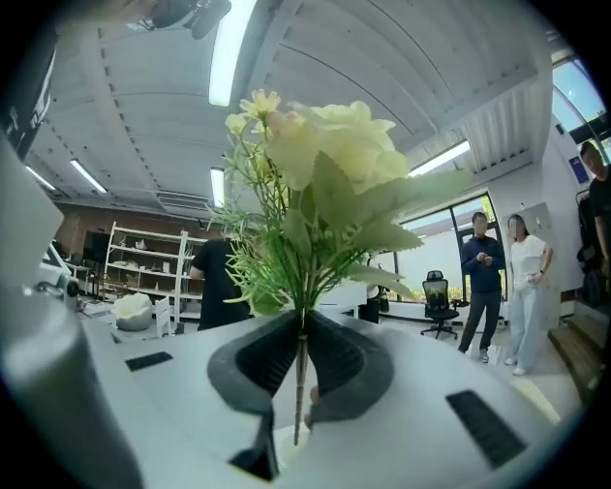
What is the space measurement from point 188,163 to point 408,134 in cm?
334.1

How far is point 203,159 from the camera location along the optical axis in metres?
1.847

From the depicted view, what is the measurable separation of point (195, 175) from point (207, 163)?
52.1cm

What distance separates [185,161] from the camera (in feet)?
5.934

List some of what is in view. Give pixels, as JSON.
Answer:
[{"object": "flowers", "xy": [310, 159]}]

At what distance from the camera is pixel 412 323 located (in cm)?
252.4

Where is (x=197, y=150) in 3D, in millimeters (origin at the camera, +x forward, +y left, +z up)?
(1650, 1623, 1402)

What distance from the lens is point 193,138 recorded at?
1.442 meters

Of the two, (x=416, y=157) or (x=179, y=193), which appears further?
(x=179, y=193)

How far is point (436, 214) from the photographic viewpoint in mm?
2695

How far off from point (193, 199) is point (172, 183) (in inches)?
22.77

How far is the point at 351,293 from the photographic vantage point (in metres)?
1.743

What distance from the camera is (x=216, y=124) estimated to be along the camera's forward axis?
1.313m

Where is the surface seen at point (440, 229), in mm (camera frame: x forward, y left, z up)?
(2613, -3036, 335)

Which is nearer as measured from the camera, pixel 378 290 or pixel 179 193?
pixel 378 290

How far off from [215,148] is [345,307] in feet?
9.216

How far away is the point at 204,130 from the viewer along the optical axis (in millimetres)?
1356
